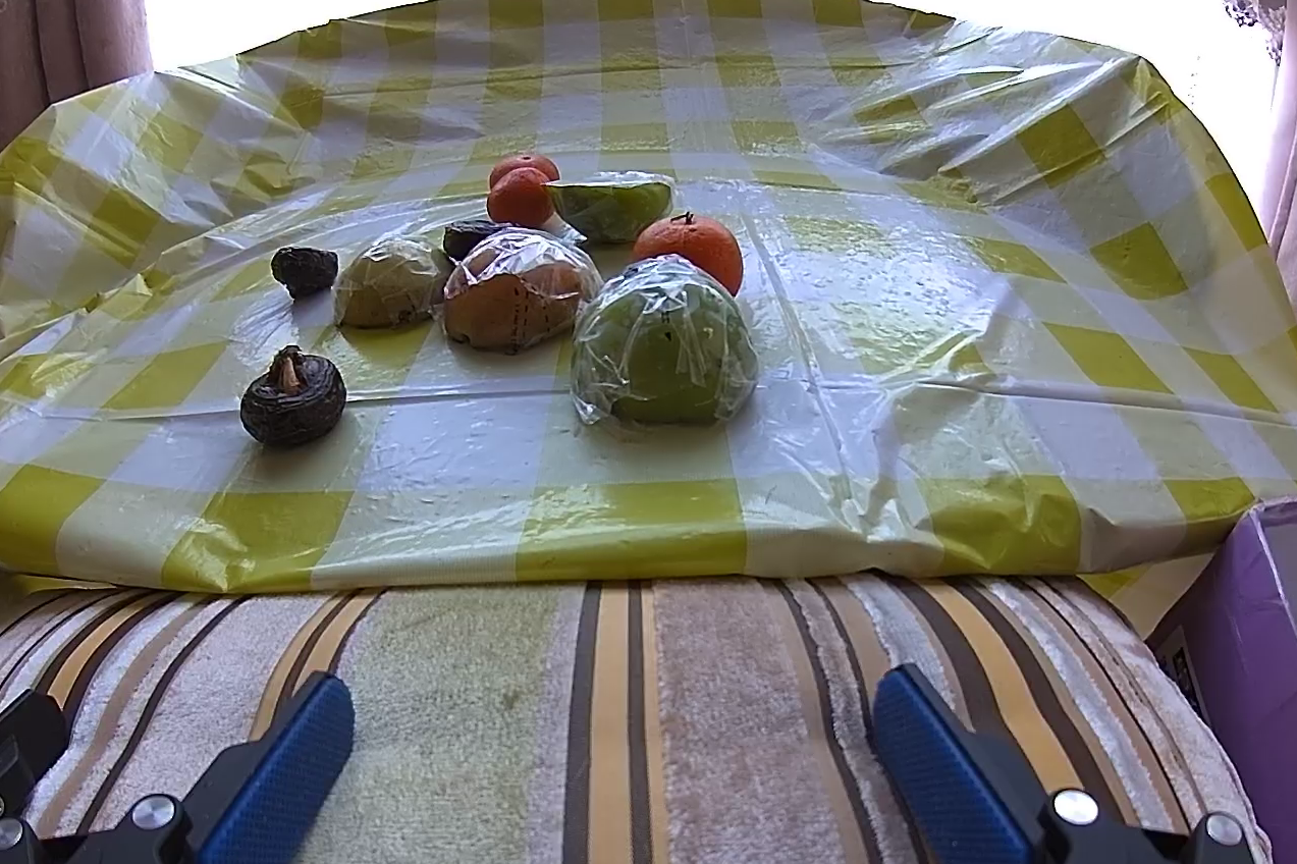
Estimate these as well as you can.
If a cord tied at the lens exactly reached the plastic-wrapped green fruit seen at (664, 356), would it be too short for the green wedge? yes
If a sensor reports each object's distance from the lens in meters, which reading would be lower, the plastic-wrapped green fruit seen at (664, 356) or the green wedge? the plastic-wrapped green fruit
